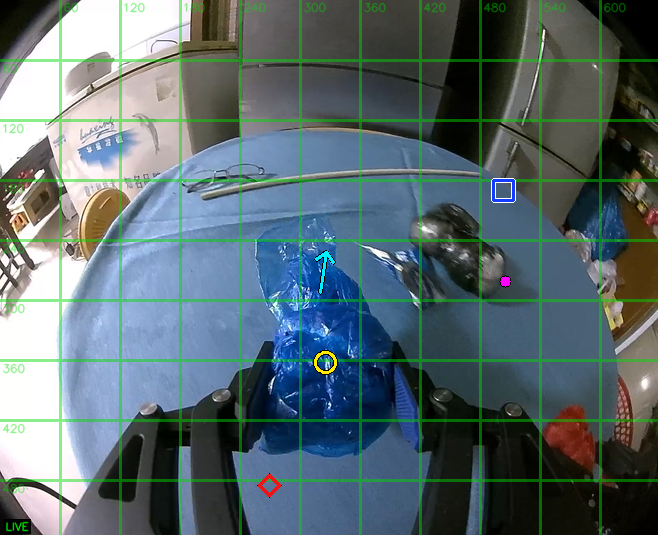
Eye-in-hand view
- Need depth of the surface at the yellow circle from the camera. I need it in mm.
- ~92 millimetres
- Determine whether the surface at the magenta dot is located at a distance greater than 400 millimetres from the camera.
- no
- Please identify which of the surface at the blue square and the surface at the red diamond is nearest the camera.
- the surface at the red diamond
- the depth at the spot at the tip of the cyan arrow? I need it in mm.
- ~154 millimetres
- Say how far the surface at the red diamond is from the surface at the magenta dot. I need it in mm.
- ~324 millimetres
